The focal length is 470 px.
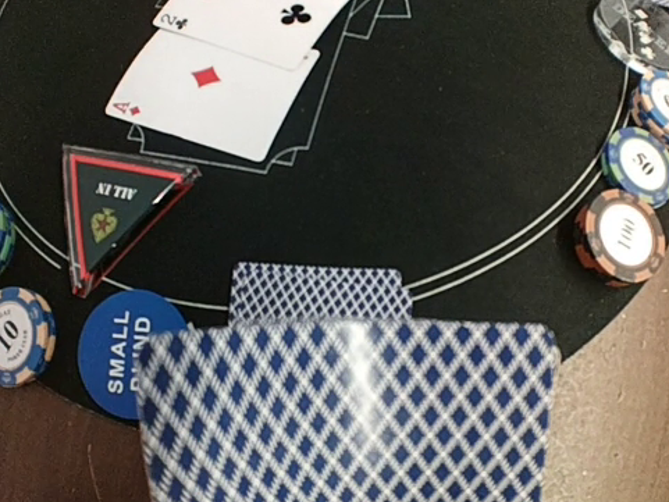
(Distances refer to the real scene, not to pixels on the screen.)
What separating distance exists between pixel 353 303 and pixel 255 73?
11.1cm

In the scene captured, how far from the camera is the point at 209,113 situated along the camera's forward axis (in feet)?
0.63

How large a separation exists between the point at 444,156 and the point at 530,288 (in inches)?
2.51

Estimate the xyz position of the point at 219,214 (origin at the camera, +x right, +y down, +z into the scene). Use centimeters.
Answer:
(-4.5, -1.4, 18.0)

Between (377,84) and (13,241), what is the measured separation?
177 mm

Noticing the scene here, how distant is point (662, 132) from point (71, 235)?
26.8cm

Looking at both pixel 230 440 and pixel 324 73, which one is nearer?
pixel 230 440

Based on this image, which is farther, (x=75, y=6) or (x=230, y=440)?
(x=75, y=6)

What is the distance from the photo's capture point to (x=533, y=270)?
0.562ft

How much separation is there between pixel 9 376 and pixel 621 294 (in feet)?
0.83

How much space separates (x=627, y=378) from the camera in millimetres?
160

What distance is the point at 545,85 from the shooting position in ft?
0.64

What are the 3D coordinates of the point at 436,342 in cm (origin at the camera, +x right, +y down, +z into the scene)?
(1.3, 1.2, 5.9)

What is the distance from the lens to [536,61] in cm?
20.1

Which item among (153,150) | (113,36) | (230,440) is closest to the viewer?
(230,440)

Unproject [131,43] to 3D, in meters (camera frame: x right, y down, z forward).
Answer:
(-0.105, -0.104, 0.208)

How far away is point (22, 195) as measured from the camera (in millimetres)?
186

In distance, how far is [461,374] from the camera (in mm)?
59

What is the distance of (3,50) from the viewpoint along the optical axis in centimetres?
21.4

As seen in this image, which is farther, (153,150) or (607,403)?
(153,150)

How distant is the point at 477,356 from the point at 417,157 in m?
0.14

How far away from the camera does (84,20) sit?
0.22 meters

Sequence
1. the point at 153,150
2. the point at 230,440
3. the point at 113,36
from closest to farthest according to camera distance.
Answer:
the point at 230,440
the point at 153,150
the point at 113,36
